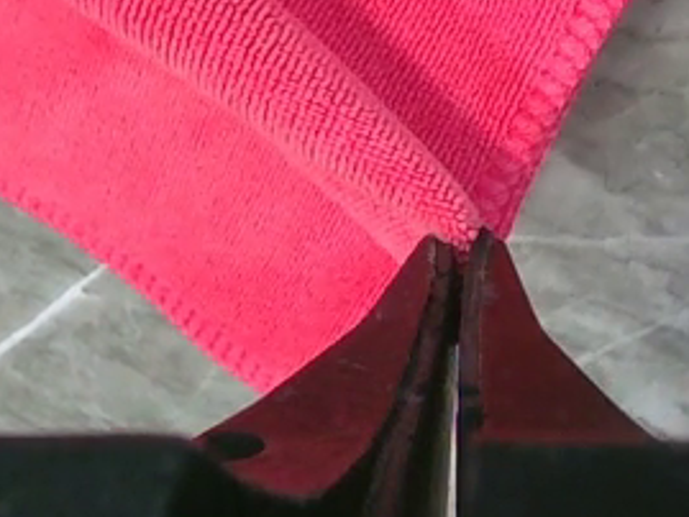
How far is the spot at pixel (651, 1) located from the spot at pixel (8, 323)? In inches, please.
6.5 in

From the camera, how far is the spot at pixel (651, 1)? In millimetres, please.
167 mm

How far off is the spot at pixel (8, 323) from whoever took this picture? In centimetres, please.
24.9 cm

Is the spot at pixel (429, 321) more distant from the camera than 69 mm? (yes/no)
Yes

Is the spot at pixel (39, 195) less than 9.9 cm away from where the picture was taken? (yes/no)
No

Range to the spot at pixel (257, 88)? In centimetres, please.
15.3 cm

